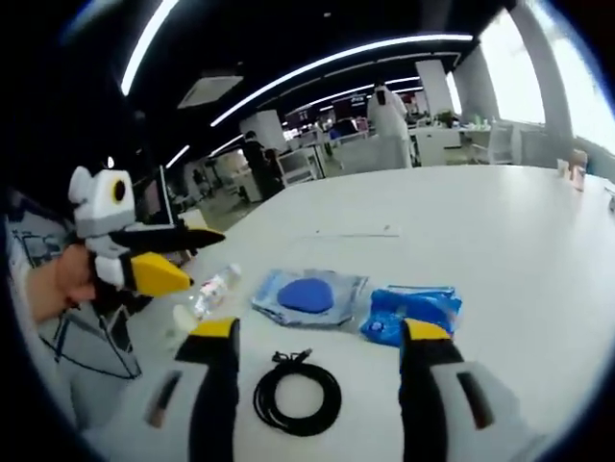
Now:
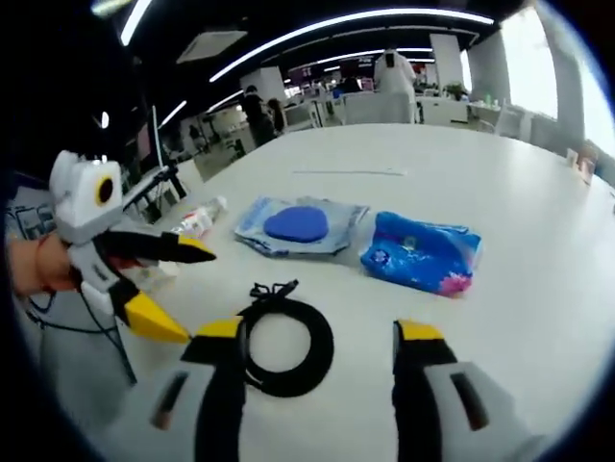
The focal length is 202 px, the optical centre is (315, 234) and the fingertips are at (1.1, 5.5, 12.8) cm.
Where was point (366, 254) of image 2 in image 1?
[365, 324]
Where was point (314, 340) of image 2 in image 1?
[326, 394]
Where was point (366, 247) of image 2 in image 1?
[365, 319]
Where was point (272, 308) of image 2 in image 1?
[290, 370]
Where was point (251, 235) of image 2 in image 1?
[266, 306]
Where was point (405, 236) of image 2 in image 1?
[397, 305]
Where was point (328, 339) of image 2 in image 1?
[338, 393]
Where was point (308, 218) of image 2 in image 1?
[315, 290]
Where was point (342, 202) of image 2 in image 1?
[345, 273]
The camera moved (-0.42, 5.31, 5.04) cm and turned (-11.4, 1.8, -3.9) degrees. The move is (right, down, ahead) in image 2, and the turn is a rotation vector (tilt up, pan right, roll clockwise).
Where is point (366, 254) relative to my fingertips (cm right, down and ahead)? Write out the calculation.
In image 1: (365, 324)
Lens distortion: too large to triangulate
Depth by eye ≈ 22.4 cm
Right of the camera ≈ 5.8 cm
Down from the camera ≈ 2.3 cm
Offset = (right, down, depth) - fingertips = (5.8, 2.3, 22.4) - (1.1, 5.5, 12.8) = (4.7, -3.2, 9.6) cm
Would the fingertips close on that exact spot? no
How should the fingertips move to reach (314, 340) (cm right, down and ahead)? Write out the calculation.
In image 1: (326, 394)
Lens distortion: too large to triangulate
Depth by eye ≈ 17.0 cm
Right of the camera ≈ -0.1 cm
Down from the camera ≈ 9.9 cm
Offset = (right, down, depth) - fingertips = (-0.1, 9.9, 17.0) - (1.1, 5.5, 12.8) = (-1.2, 4.4, 4.2) cm
Would the fingertips close on that exact spot? no
